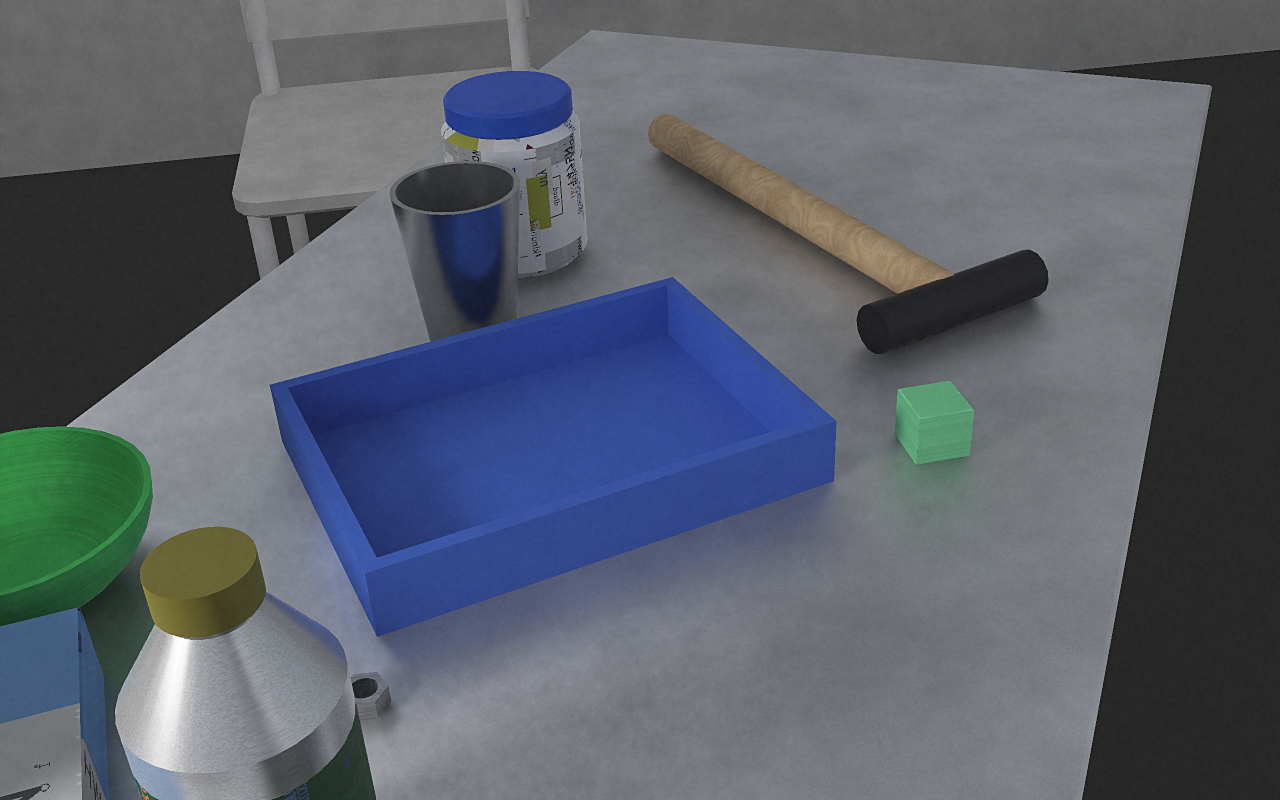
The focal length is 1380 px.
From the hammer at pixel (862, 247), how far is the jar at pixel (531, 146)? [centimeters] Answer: 19.4
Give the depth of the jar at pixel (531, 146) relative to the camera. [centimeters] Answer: 76.5
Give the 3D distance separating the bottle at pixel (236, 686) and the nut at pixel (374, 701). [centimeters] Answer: 15.4
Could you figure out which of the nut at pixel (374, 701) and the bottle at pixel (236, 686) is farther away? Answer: nut
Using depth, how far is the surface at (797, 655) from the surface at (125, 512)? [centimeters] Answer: 29.9
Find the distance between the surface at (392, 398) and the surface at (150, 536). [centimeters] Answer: 13.2
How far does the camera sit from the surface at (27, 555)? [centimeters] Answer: 60.3
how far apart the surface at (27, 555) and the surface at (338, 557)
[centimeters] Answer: 13.6
